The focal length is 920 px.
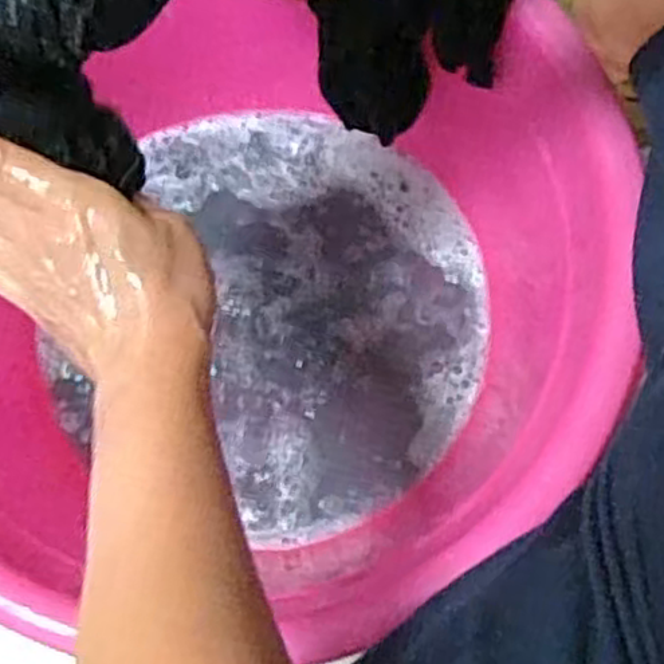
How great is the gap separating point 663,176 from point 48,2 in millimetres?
296

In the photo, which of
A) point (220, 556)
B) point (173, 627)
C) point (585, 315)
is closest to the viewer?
point (173, 627)

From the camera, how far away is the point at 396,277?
71.2 centimetres

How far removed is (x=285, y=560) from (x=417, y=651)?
0.28 meters

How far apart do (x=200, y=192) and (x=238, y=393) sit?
0.17 m

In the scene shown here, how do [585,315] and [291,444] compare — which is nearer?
[585,315]

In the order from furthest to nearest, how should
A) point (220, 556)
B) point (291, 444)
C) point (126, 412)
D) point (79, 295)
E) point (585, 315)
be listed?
1. point (291, 444)
2. point (585, 315)
3. point (79, 295)
4. point (126, 412)
5. point (220, 556)

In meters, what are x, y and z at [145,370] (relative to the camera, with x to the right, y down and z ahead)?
(-0.070, 0.015, 0.349)

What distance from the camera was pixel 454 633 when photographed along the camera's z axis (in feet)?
1.29

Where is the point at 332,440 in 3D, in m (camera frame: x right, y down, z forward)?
(0.001, 0.080, 0.679)

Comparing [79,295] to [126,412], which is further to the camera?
[79,295]

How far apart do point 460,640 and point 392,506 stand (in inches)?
11.09

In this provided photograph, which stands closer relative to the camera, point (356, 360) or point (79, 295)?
point (79, 295)

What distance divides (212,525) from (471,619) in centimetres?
14.1

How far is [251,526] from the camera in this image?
0.66 meters

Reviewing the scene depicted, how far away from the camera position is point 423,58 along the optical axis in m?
0.61

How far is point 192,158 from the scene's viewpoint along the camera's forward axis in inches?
29.02

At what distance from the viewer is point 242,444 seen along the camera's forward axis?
2.226ft

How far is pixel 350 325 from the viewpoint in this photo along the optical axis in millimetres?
702

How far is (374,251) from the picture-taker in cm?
71.7

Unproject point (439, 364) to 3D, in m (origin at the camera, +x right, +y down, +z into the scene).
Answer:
(0.082, 0.025, 0.691)

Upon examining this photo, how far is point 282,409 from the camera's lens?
684mm

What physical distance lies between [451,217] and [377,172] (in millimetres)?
69
